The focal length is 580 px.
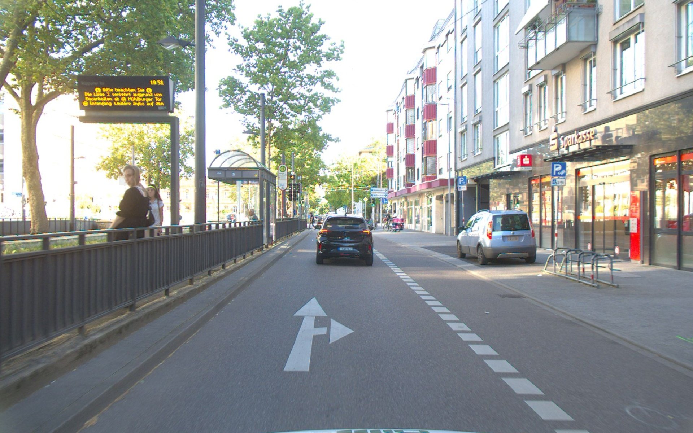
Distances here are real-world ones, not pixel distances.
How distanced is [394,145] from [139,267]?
221 ft

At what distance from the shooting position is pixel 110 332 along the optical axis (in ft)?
19.3

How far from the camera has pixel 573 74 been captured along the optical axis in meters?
21.4

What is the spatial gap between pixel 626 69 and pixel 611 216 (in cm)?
447

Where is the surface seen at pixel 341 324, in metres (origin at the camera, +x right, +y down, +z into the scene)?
(-0.14, 1.45, 7.94)

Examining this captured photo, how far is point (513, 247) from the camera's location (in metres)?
17.2

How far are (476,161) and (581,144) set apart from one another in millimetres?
15886

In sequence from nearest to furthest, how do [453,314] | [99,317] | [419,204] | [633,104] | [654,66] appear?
[99,317]
[453,314]
[654,66]
[633,104]
[419,204]

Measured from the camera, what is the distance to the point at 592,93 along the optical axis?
2020 centimetres

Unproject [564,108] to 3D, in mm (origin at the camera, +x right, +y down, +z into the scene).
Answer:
(8147, -3825, 22345)

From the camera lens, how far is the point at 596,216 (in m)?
20.0

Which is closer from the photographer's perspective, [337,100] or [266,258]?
[266,258]

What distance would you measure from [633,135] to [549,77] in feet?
23.0

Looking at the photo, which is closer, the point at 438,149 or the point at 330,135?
the point at 330,135

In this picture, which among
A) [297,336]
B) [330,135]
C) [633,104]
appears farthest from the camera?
[330,135]

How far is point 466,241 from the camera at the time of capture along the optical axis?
19.7 m

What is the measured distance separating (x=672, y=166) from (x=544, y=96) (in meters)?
8.84

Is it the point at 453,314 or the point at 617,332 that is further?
the point at 453,314

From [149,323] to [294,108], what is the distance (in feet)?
64.8

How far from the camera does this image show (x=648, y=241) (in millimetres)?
16519

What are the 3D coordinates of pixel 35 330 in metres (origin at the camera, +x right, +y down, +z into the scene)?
(-2.57, 0.91, 4.72)

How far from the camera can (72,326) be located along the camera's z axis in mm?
5278

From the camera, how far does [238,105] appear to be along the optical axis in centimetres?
2603
